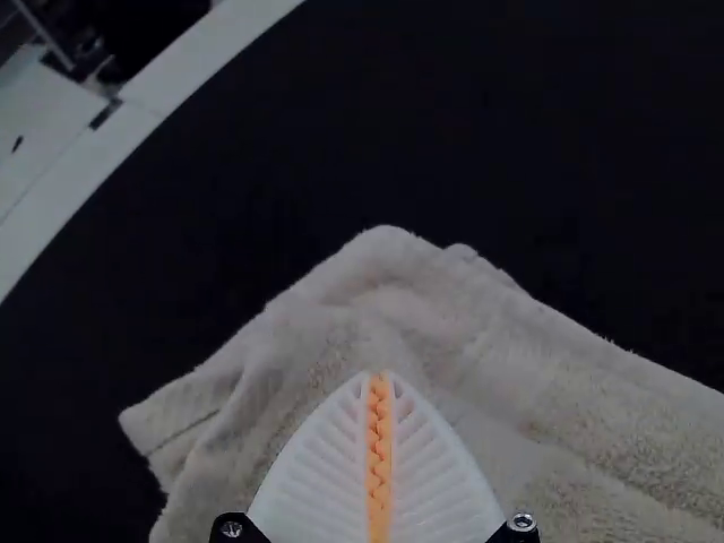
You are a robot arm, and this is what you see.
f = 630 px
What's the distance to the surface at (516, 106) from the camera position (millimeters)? Approx. 306 millimeters
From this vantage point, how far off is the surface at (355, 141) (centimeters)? Approx. 34.3 centimeters
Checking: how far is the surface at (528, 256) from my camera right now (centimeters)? Approx. 24.1 centimeters
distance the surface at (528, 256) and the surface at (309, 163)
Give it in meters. Approx. 0.158 meters
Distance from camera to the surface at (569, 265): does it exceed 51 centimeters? No
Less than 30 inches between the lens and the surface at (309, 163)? Yes
